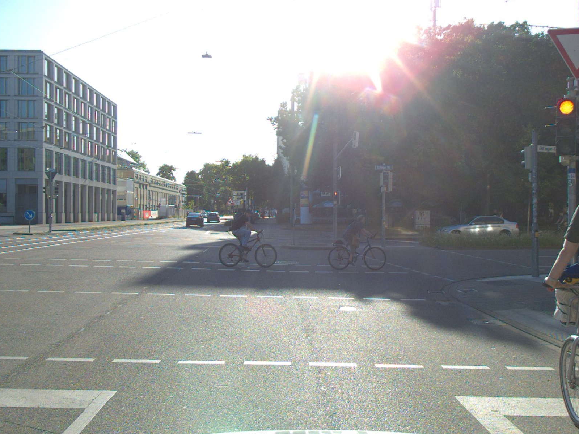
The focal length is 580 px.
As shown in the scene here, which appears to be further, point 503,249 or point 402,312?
point 503,249

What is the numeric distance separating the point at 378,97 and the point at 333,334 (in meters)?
38.7

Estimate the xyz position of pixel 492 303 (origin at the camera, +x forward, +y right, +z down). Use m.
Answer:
(10.63, 3.70, 1.50)

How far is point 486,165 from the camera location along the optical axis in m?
42.9

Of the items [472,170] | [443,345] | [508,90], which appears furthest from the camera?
[472,170]

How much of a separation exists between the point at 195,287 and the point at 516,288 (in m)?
6.78

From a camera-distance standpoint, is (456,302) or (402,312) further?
(456,302)

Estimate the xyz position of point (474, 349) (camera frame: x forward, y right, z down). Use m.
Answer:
(7.05, 2.23, 1.53)

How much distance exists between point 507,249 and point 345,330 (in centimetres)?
1765

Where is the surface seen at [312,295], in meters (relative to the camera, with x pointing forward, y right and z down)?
(11.55, 0.44, 1.48)

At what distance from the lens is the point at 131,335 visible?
7.50 m

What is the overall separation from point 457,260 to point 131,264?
10.6m

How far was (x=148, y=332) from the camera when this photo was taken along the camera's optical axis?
763 centimetres

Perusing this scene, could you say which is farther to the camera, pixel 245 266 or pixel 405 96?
pixel 405 96

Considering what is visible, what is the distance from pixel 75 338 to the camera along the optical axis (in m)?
7.24

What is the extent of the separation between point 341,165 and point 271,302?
36.1 metres

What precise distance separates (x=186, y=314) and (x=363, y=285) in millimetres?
5381

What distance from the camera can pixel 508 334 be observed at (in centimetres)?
801

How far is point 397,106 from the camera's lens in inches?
1705

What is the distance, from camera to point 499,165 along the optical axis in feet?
141

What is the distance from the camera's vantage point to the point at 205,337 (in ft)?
24.8

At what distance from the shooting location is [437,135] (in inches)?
1662

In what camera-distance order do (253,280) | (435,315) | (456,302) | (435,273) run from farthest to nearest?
(435,273), (253,280), (456,302), (435,315)
